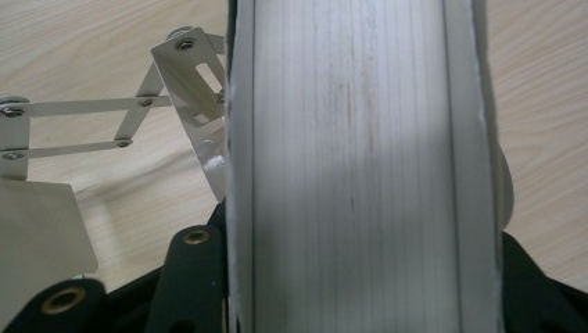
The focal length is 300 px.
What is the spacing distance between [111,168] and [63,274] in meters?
0.100

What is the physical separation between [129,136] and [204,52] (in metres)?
0.109

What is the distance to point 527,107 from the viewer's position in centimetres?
29.3

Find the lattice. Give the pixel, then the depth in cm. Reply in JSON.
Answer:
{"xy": [140, 117], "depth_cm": 19.4}

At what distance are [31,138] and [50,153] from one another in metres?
0.125

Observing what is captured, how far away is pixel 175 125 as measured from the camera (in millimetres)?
280

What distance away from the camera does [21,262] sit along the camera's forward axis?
0.180 metres

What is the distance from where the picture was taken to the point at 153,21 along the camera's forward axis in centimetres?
28.9

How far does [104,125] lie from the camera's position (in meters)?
0.277

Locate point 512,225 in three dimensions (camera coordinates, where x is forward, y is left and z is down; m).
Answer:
(0.281, -0.205, 0.055)

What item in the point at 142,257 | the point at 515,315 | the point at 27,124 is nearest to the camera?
the point at 515,315

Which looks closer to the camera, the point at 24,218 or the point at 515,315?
the point at 515,315

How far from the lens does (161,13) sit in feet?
0.951

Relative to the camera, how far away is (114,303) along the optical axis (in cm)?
6.3

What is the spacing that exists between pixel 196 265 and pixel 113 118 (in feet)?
0.877

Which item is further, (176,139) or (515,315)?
(176,139)

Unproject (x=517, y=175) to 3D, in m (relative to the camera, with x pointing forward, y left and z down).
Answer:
(0.286, -0.214, 0.008)

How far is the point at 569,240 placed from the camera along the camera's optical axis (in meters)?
0.282
